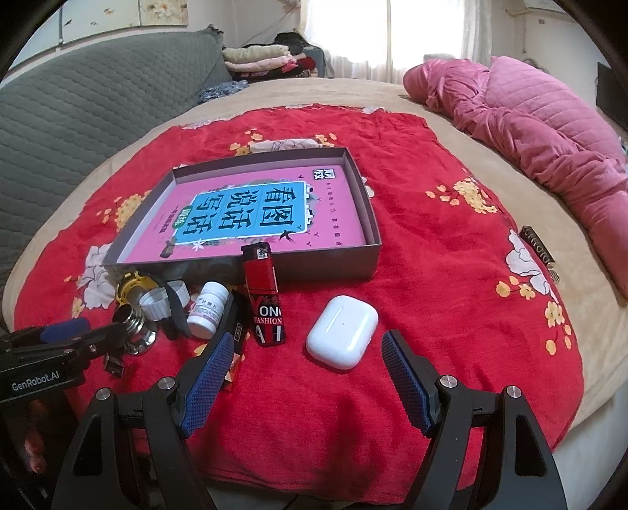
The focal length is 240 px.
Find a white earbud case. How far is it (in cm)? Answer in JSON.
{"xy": [342, 332], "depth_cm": 17.1}
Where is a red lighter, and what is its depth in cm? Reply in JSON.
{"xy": [261, 292], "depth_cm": 18.0}
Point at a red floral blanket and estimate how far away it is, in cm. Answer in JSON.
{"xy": [431, 219], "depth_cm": 26.5}
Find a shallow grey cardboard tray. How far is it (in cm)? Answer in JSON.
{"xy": [369, 219], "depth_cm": 23.1}
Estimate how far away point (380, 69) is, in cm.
186.5
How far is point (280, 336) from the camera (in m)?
0.179
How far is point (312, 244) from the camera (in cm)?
23.7
